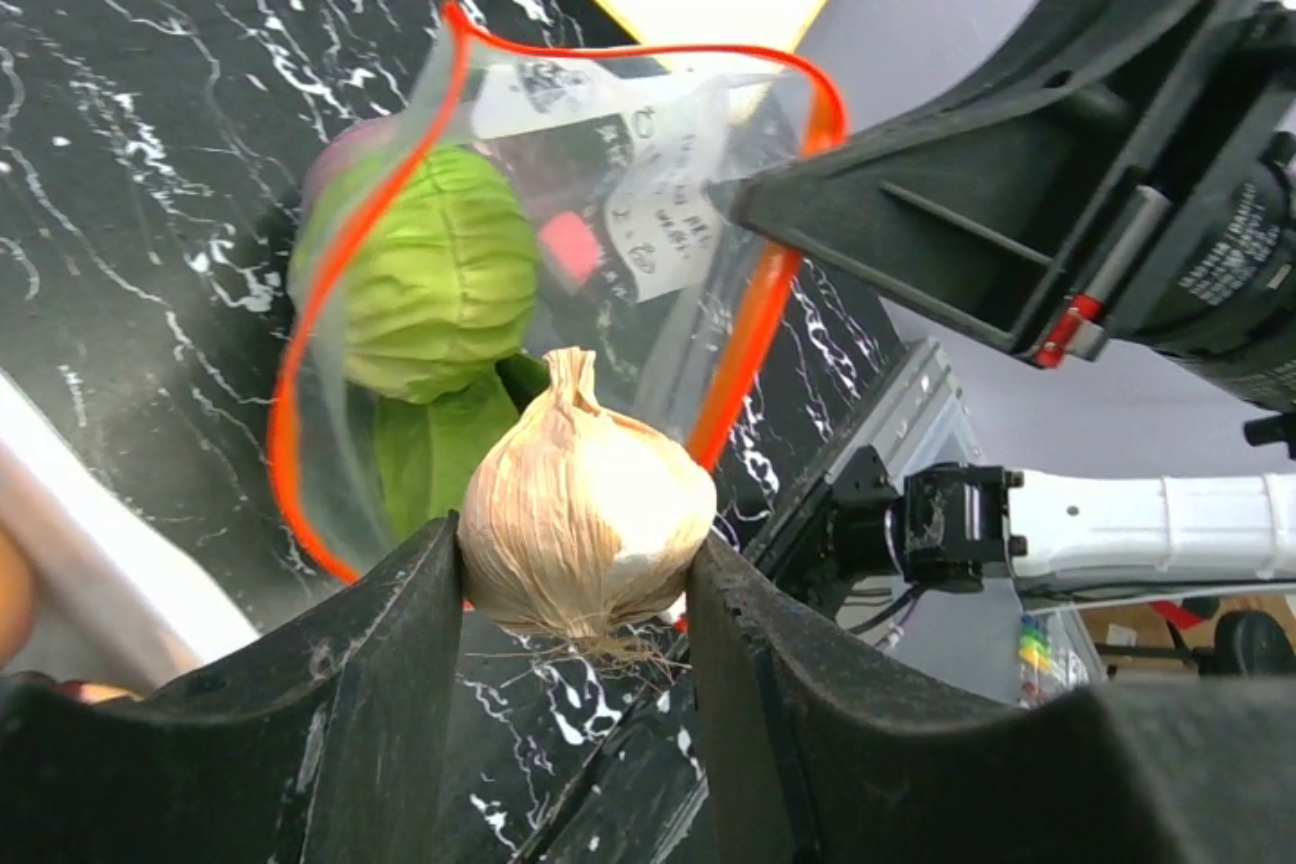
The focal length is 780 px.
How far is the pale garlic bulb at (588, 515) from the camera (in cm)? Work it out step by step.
Real size ≈ 4.1 cm
Edge pixels: (517, 632), (644, 424)
Apparent size = √((644 − 517)² + (632 − 424)²) = 244 px
Depth = focal length × real size / apparent size = 780 × 4.1 / 244 = 13.1 cm
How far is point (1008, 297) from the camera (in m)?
0.207
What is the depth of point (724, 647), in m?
0.095
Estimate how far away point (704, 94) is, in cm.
20.1
